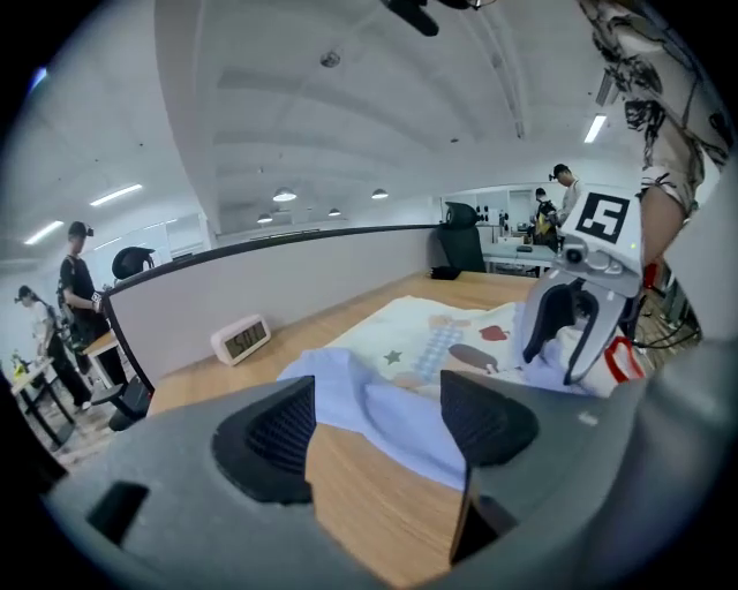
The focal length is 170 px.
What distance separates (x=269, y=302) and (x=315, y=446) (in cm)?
39.3

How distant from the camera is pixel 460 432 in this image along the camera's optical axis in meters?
0.064

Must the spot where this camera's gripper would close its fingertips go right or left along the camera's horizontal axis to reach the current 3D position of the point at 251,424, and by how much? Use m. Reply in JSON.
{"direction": "left", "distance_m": 0.048}

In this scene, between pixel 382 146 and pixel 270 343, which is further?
pixel 382 146

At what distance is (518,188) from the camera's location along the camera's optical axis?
3825 mm

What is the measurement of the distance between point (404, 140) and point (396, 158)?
0.935 m

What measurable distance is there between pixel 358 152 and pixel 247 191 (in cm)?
347.1

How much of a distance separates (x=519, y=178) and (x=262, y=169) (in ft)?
22.385

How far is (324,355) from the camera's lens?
0.968ft

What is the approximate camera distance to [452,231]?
100.0cm

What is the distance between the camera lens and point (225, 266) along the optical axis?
0.350 meters

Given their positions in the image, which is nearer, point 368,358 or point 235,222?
point 368,358

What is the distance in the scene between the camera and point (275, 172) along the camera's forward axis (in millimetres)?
3807

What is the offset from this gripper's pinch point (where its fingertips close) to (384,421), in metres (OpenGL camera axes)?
(0.003, -0.105, -0.072)

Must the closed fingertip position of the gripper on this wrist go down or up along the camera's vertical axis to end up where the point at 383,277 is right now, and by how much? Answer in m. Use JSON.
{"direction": "up", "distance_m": 0.111}

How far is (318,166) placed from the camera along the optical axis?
4.258m

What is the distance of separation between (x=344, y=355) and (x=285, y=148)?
15.903 ft

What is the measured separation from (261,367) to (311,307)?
259 millimetres

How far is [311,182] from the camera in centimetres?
484.1

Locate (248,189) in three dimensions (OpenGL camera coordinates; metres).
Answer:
(-3.732, 2.972, -4.034)

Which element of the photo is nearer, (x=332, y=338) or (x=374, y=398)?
(x=374, y=398)

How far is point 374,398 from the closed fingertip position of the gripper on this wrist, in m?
0.142

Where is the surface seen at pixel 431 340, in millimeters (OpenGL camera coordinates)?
(112, -100, -330)

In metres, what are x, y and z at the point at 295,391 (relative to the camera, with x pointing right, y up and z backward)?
(-0.035, -0.045, -0.067)

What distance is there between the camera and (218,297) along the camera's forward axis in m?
0.346

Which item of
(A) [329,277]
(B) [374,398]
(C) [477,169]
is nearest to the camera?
(B) [374,398]

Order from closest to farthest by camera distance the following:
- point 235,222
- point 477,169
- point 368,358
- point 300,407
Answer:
point 300,407, point 368,358, point 477,169, point 235,222
